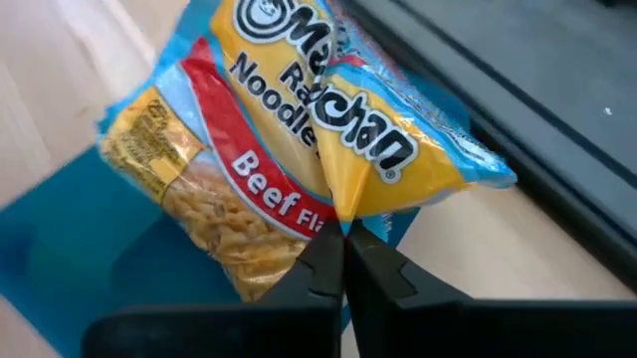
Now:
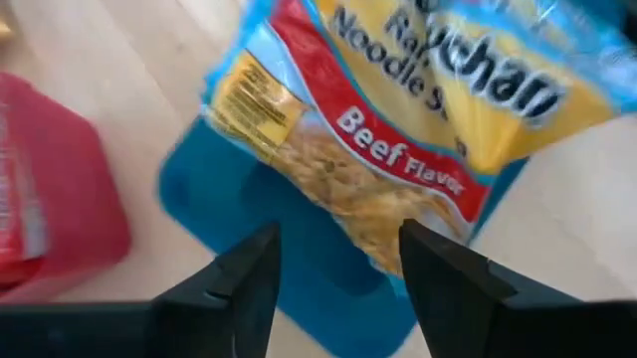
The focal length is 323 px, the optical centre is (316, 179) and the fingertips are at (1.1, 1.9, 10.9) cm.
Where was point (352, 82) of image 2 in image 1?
[250, 125]
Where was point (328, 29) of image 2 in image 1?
[230, 73]
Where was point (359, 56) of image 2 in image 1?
[257, 101]
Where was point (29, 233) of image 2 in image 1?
out of view
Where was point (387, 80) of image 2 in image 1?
[281, 127]
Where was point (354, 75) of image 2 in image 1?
[252, 119]
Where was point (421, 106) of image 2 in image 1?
[312, 157]
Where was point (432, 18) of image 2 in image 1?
[320, 77]
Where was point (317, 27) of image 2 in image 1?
[220, 71]
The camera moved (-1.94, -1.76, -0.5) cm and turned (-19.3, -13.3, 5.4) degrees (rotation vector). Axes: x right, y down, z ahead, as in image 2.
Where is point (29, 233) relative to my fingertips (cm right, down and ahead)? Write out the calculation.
In image 1: out of view, so can't triangulate
Depth ≈ 13.6 cm
Right of the camera ≈ -12.3 cm
Down from the camera ≈ 2.3 cm
Offset = (right, down, depth) - fingertips = (-12.3, 2.3, 13.6) - (1.1, 1.9, 10.9) = (-13.4, 0.4, 2.7) cm
Between the fingers? no
